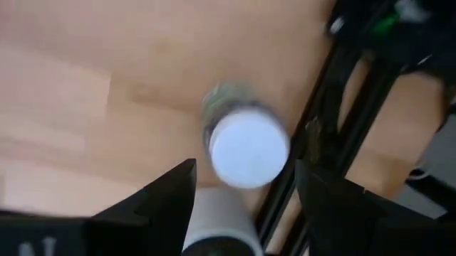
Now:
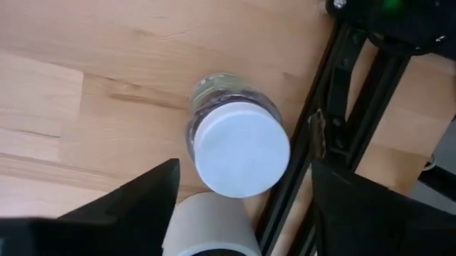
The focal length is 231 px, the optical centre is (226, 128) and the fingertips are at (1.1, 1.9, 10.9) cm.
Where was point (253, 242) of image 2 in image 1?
[253, 231]
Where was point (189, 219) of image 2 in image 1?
[198, 208]
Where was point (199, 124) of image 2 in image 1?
[214, 128]
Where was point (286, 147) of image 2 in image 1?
[284, 149]
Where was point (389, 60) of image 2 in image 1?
[379, 77]
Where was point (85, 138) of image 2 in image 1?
[108, 135]
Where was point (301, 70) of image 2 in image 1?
[302, 81]
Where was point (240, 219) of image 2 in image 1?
[241, 210]
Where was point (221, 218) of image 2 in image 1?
[226, 209]
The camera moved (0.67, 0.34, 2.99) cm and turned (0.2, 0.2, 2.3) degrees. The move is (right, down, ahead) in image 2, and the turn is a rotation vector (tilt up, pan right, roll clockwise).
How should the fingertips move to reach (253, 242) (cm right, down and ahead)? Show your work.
In image 1: (253, 231)
Lens distortion: small
Corrected for the turn = (253, 231) rotated by (-0.2, -0.2, -2.3) degrees = (256, 231)
Disparity in y = 231 - 242 = -11 px
Pixels from centre = 231 - 128 = 103 px
Depth = (focal length * move down - pixels from centre * move ahead) / disparity = (231 * 0.34 - 103 * 2.99) / (-11) = (78.54 - 307.97) / (-11) = -229.43 / (-11) = 20.9 cm
Right of the camera = (x - centre x) * depth / focal length = (253 - 226) * 20.9 / 231 = 2.4 cm
Down from the camera = (y - centre y) * depth / focal length = (242 - 128) * 20.9 / 231 = 10.3 cm
From the fingertips = (right, down, depth) - fingertips = (2.4, 10.3, 20.9) - (1.1, 1.9, 10.9) = (1.3, 8.4, 10.0) cm
Between the fingers? no
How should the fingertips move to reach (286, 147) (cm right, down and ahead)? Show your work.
In image 1: (284, 149)
Lens distortion: small
Corrected for the turn = (284, 149) rotated by (-0.2, -0.2, -2.3) degrees = (284, 147)
Disparity in x = 284 - 286 = -2 px, too small to triangulate
Depth by eye: about 12.5 cm
Right of the camera = (x - centre x) * depth / focal length = (286 - 226) * 12.5 / 231 = 3.2 cm
Down from the camera = (y - centre y) * depth / focal length = (147 - 128) * 12.5 / 231 = 1.0 cm
From the fingertips = (right, down, depth) - fingertips = (3.2, 1.0, 12.5) - (1.1, 1.9, 10.9) = (2.1, -0.9, 1.6) cm
Between the fingers? no
